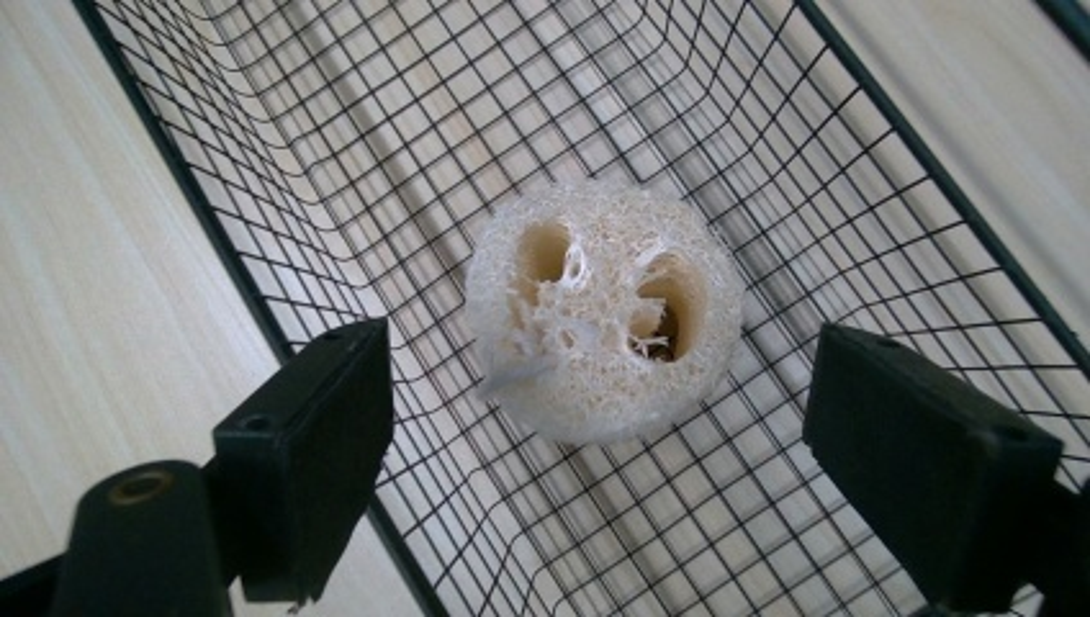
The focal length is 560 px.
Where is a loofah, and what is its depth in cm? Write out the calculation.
Location: (605, 309)
Endpoints: (469, 311), (741, 311)
Size in pixels = 741 - 469 = 272 px
Actual size ≈ 5.9 cm
Depth = focal length · actual size / size in pixels = 560 · 5.9 / 272 = 12.1 cm
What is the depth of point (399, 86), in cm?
21.6
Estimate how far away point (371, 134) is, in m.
0.21
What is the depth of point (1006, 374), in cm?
18.6
